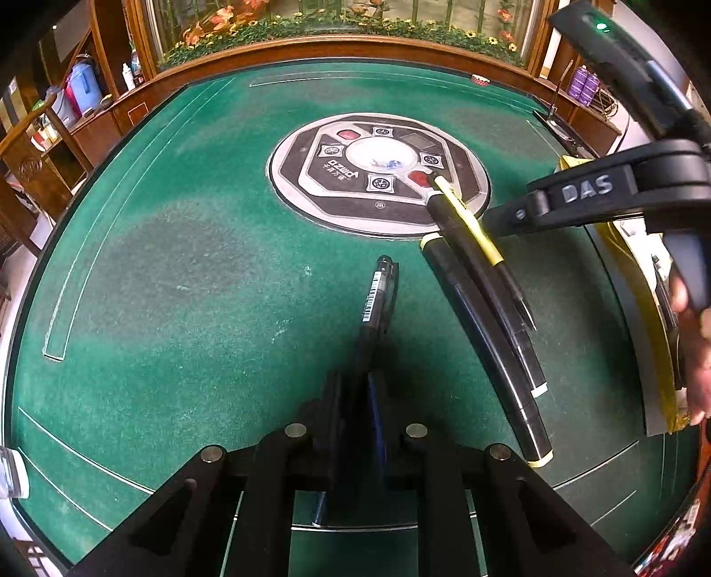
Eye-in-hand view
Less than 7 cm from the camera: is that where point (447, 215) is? no
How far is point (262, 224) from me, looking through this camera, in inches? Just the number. 6.7
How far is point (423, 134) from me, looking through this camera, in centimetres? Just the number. 22.9
